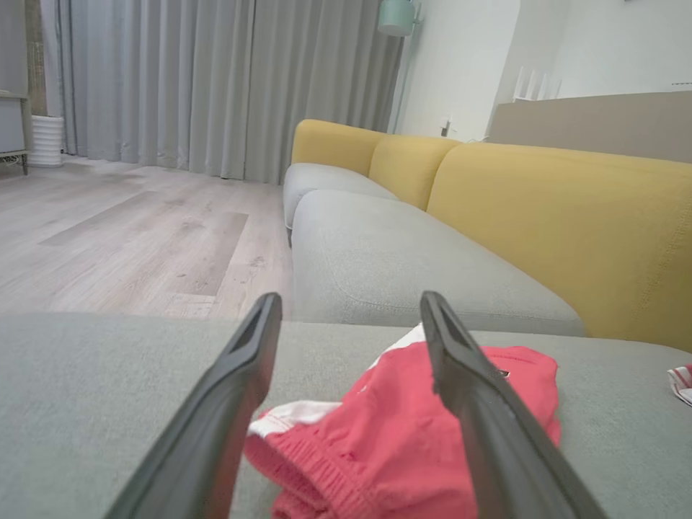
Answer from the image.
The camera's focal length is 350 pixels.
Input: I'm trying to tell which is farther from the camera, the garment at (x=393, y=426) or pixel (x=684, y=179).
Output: pixel (x=684, y=179)
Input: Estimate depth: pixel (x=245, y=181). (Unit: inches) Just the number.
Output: 136.1
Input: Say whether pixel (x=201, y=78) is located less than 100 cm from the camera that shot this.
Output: Nope.
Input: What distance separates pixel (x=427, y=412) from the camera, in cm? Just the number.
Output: 25.8
